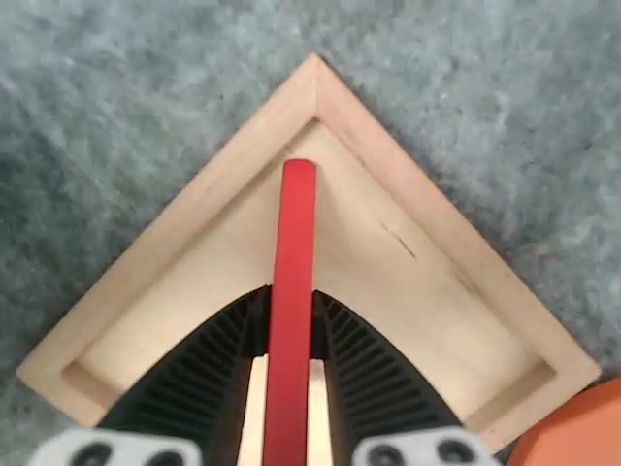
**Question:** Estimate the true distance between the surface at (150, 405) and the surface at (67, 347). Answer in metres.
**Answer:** About 0.059 meters

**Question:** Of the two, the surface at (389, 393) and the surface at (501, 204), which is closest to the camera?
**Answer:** The surface at (389, 393)

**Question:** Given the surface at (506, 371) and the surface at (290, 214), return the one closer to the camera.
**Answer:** The surface at (290, 214)

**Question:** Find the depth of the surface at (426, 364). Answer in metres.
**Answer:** About 0.132 meters

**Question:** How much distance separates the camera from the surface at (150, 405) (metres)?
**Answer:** About 0.080 meters

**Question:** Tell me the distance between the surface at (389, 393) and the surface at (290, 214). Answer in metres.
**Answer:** About 0.047 meters

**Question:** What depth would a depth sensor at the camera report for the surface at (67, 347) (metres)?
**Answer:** About 0.124 meters

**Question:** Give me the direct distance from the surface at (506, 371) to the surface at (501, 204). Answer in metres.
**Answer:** About 0.051 meters

